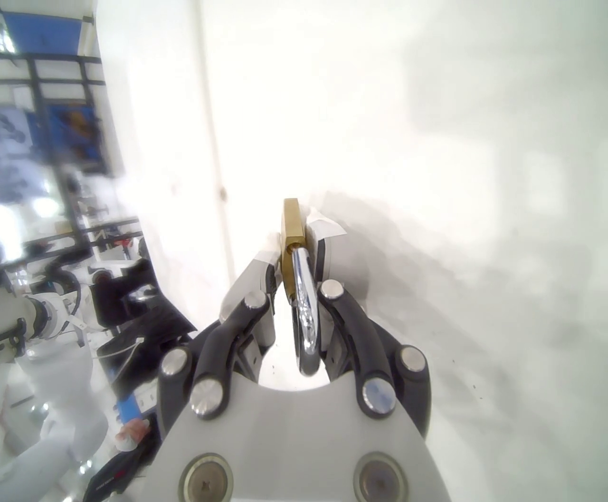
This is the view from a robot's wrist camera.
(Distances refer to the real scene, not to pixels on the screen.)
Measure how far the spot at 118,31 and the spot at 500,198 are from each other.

49.3 centimetres

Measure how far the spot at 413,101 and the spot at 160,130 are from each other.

29.0 centimetres

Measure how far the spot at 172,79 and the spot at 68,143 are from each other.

420.2 centimetres

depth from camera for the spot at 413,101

8.4 centimetres

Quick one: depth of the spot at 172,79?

21.3 centimetres

